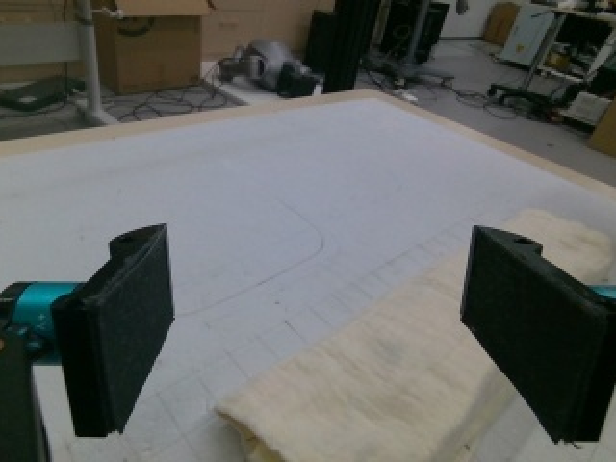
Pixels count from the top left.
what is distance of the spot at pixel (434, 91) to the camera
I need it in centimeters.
Around 328.5 cm.

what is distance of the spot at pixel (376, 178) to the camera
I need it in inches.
Around 15.9 in.

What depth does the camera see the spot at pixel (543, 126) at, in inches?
Around 116.7 in.

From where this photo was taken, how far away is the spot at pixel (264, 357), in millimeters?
Around 212 mm.

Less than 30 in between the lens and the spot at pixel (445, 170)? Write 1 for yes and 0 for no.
1

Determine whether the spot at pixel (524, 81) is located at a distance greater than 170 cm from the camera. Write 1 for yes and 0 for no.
1

